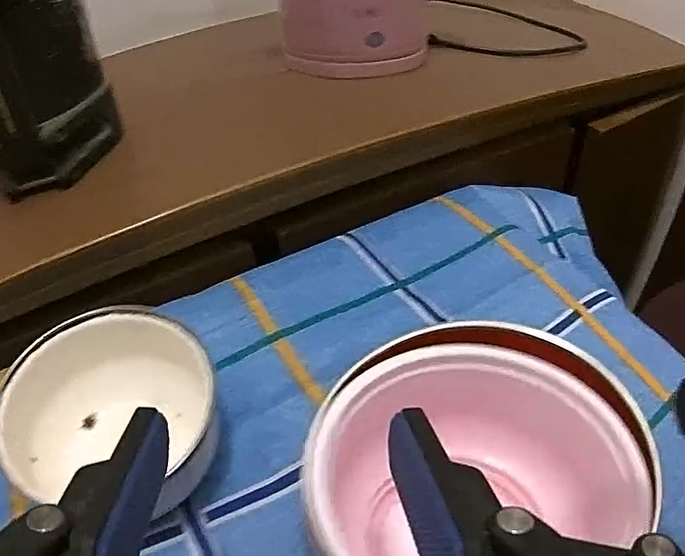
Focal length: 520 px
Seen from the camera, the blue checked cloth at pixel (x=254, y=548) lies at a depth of 189 mm.
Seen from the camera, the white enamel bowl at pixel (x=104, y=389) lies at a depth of 239 mm.
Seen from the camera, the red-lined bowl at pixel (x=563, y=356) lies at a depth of 189 mm.
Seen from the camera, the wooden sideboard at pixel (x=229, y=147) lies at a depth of 340 mm.
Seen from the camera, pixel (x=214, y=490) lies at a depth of 207 mm.
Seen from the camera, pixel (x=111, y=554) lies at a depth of 69 mm.
